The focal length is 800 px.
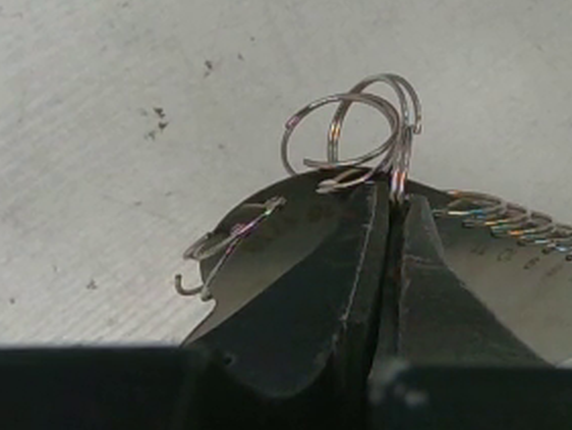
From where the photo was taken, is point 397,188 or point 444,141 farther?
point 444,141

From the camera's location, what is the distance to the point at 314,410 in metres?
0.052

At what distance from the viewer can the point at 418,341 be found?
8.1cm

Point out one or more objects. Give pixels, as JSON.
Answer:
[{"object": "keyring", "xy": [355, 125]}]

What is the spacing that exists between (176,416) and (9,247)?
0.801ft

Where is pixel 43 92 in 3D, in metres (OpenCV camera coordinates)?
(-0.080, -0.041, 0.279)

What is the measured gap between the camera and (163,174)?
275mm

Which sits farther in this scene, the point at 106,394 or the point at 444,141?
the point at 444,141

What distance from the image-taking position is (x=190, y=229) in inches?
10.72

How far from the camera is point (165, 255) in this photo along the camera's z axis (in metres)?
0.270

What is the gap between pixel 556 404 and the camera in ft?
0.105

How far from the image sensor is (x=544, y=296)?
185mm

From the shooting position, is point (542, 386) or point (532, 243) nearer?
point (542, 386)

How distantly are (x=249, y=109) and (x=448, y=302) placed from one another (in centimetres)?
19.8

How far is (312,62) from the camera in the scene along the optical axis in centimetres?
28.7

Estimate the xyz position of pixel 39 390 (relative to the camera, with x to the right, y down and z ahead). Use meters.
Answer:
(-0.010, 0.007, 0.036)

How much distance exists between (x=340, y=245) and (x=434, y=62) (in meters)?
0.192

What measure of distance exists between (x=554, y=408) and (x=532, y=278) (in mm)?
154
